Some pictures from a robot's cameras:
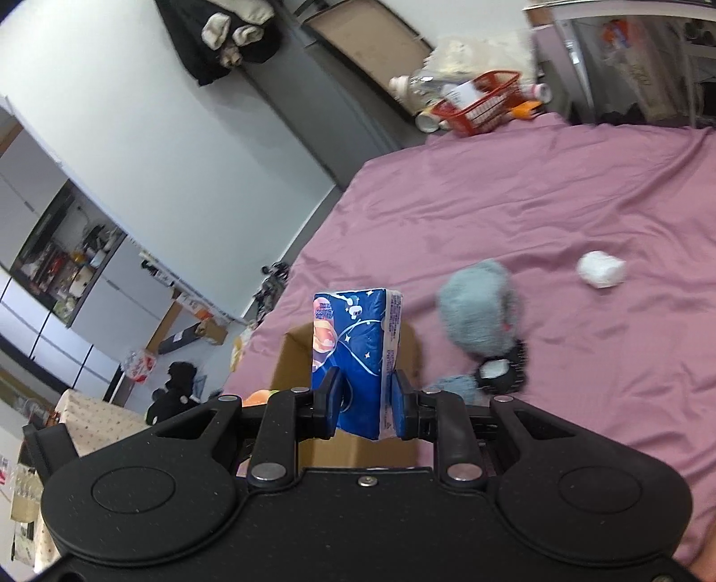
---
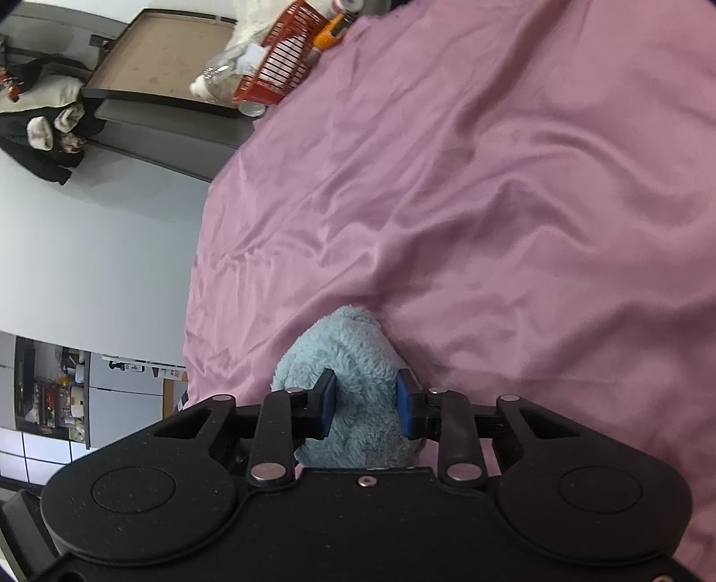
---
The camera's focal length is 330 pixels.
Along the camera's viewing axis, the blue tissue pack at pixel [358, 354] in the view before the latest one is 13.5 cm out.
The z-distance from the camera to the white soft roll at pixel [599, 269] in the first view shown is 27.2 cm.
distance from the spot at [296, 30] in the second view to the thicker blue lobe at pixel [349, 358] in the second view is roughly 51.1 cm
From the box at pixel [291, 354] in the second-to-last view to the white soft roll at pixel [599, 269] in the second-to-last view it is 37.5 cm.
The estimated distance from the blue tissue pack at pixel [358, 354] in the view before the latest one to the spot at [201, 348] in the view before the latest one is 189.3 cm.
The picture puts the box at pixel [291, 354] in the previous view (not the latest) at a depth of 42.2 cm.
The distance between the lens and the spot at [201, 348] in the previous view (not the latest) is 174.4 cm.
